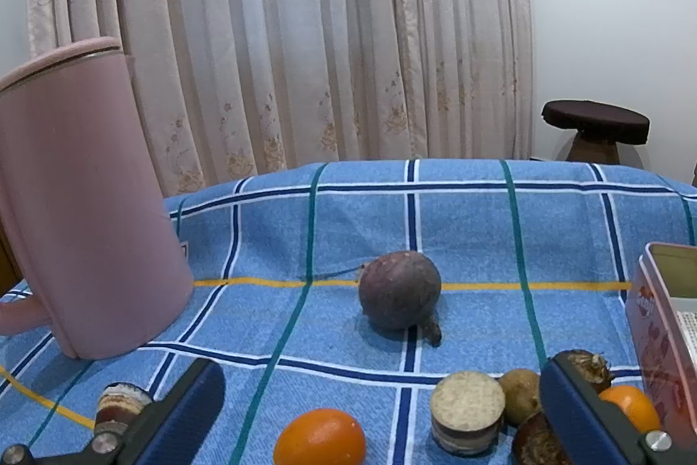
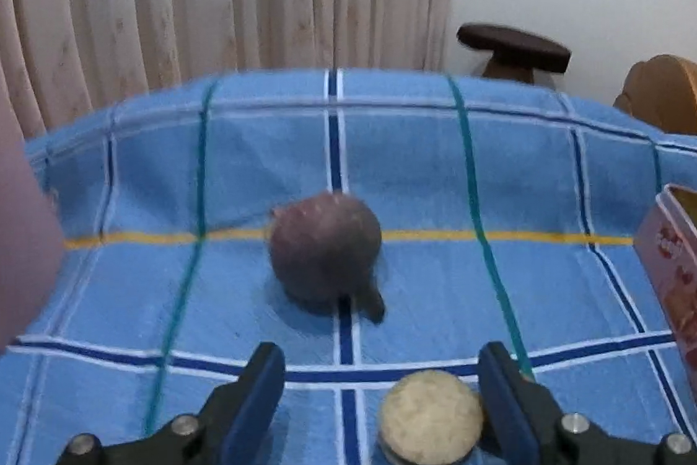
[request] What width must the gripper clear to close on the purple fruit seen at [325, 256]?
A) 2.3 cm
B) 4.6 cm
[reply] B
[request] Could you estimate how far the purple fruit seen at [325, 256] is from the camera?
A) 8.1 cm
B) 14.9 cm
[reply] B
